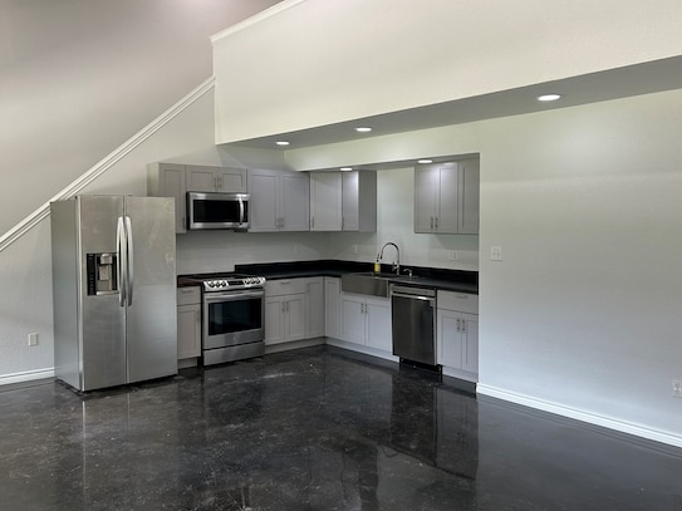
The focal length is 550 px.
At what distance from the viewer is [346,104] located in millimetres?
4759

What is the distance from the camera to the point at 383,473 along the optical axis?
133 inches

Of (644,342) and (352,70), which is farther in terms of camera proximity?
(352,70)

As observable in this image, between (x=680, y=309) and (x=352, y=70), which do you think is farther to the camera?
(x=352, y=70)

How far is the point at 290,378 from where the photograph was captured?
5.41 m

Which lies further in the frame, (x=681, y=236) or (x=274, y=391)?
(x=274, y=391)

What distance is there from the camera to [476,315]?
5.15 m

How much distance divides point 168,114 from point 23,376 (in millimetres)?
3007

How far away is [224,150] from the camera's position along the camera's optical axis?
20.9 ft

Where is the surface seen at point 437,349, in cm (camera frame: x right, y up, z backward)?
(96, -93, -552)

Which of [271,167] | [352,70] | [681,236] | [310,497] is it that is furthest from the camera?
[271,167]

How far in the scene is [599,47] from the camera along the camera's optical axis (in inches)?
124

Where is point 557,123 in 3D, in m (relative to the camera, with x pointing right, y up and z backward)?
(1.69, 1.03, -4.35)

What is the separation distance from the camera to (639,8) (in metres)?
2.97

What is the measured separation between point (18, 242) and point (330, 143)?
11.0 feet

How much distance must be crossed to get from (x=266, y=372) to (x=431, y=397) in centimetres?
172

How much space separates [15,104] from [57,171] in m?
0.84

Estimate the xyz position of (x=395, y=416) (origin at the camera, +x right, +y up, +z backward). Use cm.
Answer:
(42, -126, -440)

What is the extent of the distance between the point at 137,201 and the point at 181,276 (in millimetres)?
1336

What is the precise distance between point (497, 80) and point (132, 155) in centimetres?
389

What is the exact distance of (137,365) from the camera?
523 centimetres

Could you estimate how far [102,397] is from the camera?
4891 mm

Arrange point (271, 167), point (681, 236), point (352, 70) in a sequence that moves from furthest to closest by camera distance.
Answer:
1. point (271, 167)
2. point (352, 70)
3. point (681, 236)
